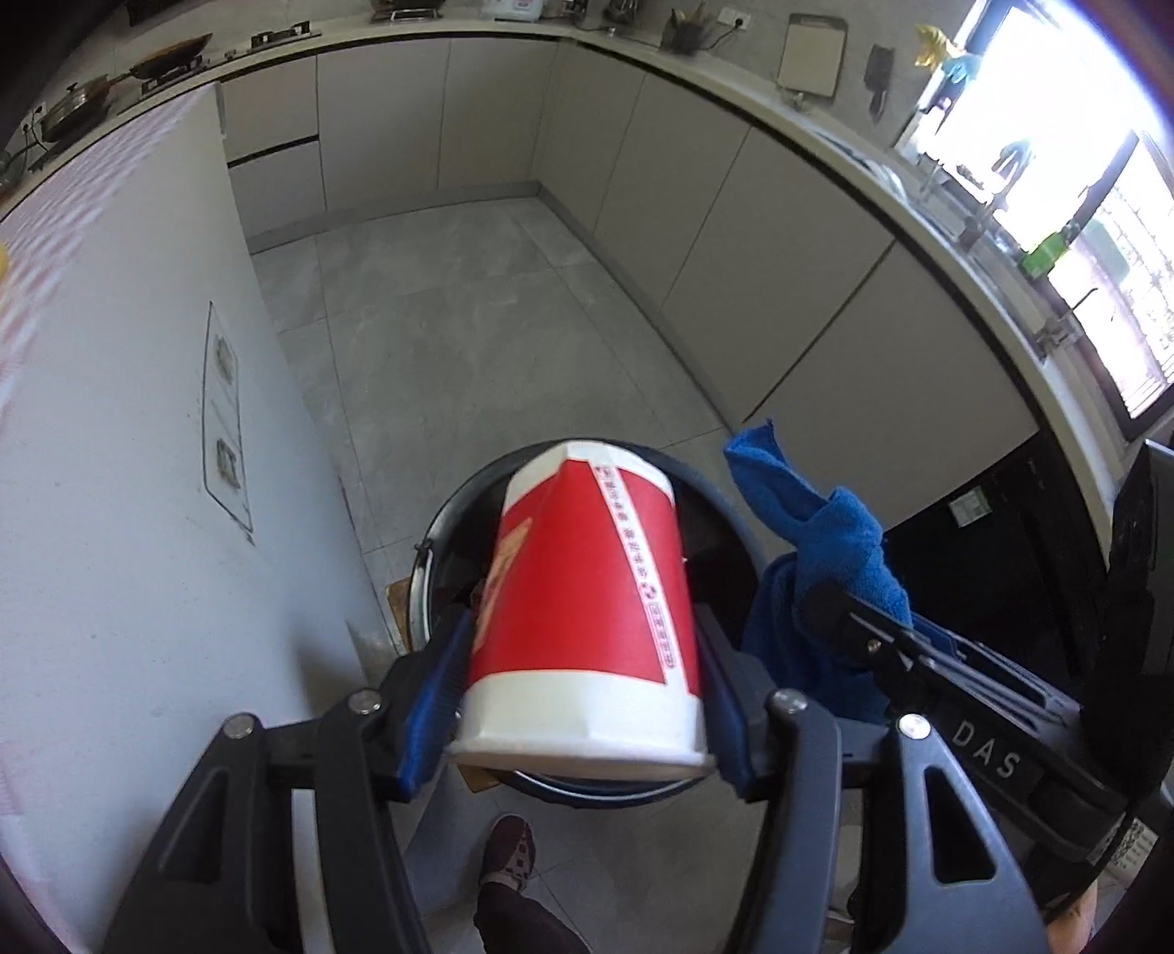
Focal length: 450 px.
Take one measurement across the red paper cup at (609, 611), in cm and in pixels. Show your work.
Actual size ≈ 4.7 cm
Endpoints: (482, 598), (692, 621)
Size in the image = √((692 − 482)² + (621 − 598)²) = 211 px
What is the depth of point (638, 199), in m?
1.124
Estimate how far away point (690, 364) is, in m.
1.276
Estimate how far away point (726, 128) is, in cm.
74.2
